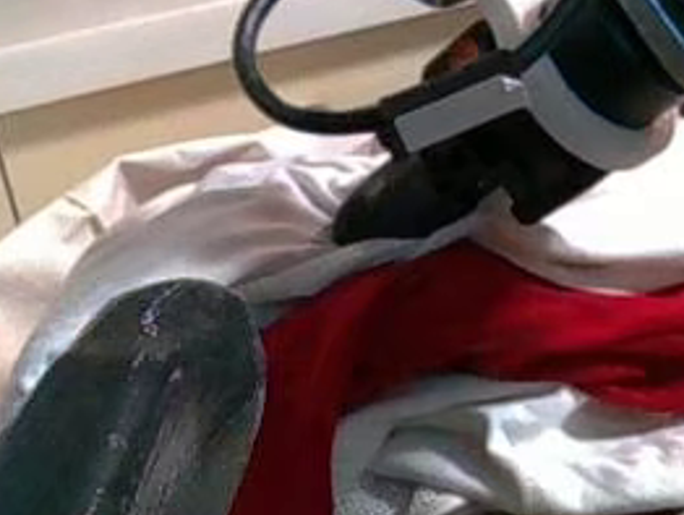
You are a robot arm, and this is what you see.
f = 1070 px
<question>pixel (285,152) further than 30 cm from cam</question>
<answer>Yes.</answer>
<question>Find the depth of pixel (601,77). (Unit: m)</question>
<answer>0.271 m.</answer>
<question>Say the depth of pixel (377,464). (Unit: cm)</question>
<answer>33.7 cm.</answer>
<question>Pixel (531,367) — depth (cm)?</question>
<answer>33.3 cm.</answer>
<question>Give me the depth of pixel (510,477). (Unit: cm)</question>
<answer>32.0 cm.</answer>
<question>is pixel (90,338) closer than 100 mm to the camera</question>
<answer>Yes.</answer>
